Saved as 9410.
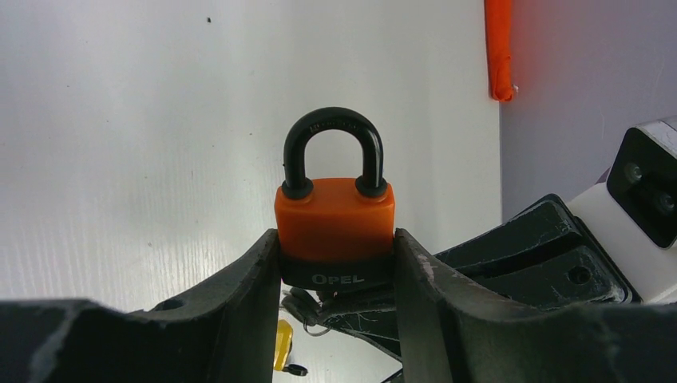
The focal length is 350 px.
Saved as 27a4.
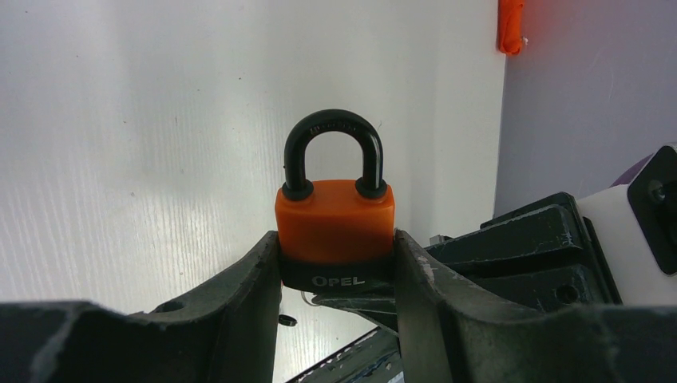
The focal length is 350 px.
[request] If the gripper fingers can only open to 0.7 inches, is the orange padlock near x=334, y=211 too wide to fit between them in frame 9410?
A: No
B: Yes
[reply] B: Yes
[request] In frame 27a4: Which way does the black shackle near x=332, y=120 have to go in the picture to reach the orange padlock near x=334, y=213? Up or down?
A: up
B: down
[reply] B: down
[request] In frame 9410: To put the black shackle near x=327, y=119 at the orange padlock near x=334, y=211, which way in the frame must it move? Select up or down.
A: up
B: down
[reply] B: down
